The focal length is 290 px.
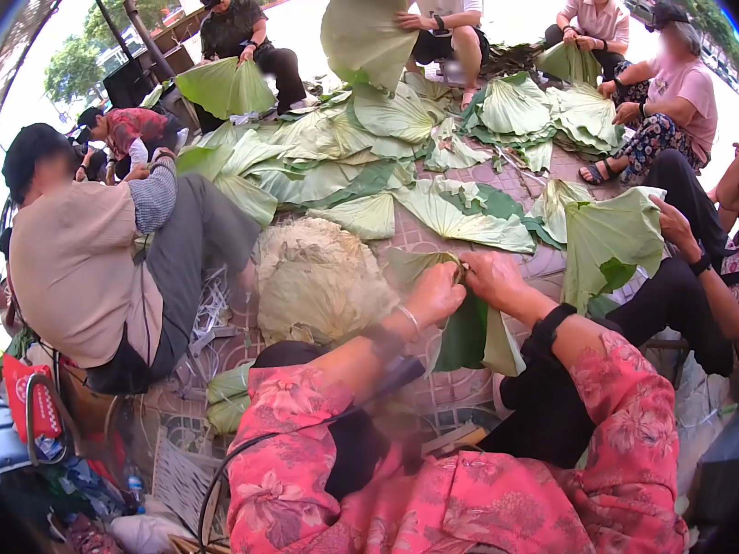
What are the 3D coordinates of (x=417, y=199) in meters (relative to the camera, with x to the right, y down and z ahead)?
(0.164, -0.266, 0.945)

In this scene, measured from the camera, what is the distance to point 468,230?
0.837 meters

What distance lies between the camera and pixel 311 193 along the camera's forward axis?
3.279 ft

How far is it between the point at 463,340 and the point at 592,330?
21.0cm

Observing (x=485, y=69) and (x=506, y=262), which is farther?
(x=485, y=69)

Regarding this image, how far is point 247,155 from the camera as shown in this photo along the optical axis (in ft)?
2.685

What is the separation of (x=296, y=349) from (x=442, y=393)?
18.72 inches

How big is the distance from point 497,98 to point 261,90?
1.088m

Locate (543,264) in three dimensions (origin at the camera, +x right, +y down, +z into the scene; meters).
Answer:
(0.536, -0.033, 0.759)

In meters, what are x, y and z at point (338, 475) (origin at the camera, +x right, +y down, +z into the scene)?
(-0.091, 0.599, 0.699)

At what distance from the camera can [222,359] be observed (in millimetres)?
823

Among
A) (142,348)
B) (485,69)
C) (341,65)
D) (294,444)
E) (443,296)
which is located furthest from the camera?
(485,69)

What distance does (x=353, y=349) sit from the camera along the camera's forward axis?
318 mm

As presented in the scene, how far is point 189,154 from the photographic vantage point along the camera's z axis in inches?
27.31

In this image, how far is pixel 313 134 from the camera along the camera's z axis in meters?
1.009

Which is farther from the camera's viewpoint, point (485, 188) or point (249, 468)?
point (485, 188)

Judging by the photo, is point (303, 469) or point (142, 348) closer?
point (303, 469)

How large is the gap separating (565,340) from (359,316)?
0.559 meters

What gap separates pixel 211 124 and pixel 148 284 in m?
1.175

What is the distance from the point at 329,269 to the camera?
2.638 feet

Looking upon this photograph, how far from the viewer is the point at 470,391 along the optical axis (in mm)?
665

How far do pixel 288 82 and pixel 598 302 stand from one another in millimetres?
1626

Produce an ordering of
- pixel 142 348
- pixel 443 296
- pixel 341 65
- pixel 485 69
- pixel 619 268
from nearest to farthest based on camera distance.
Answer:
pixel 443 296
pixel 142 348
pixel 619 268
pixel 341 65
pixel 485 69
